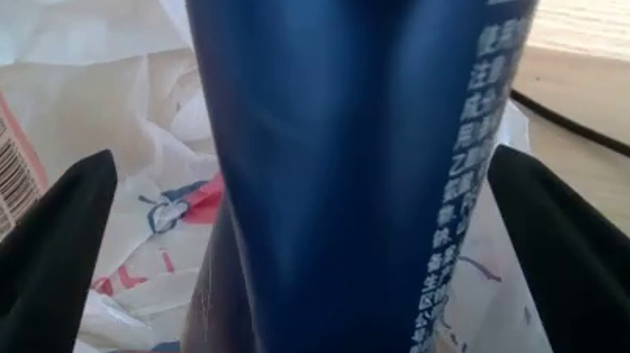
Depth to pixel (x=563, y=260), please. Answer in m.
About 0.099 m
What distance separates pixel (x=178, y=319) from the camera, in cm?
About 16.7 cm
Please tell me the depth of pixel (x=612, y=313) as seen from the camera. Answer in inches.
About 3.4 in
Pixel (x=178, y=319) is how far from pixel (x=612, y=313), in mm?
About 126 mm
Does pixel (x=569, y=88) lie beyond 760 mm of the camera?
No
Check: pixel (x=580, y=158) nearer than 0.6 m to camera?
Yes
